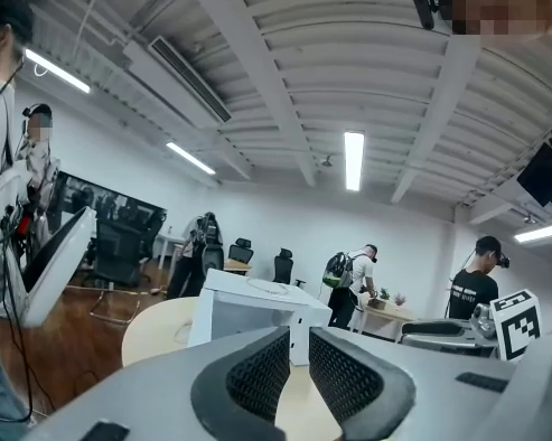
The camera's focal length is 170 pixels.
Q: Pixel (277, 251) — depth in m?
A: That's 3.48 m.
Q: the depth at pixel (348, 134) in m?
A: It's roughly 1.44 m from the lens.
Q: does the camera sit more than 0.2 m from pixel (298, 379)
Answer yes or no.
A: yes
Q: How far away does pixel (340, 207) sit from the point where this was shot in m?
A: Estimated at 3.19 m.
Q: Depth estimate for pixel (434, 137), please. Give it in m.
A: The depth is 1.29 m.
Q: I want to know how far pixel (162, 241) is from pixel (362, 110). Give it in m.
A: Around 4.68 m.
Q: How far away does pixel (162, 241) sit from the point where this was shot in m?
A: 3.84 m.
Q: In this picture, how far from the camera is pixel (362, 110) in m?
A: Roughly 1.71 m from the viewpoint.
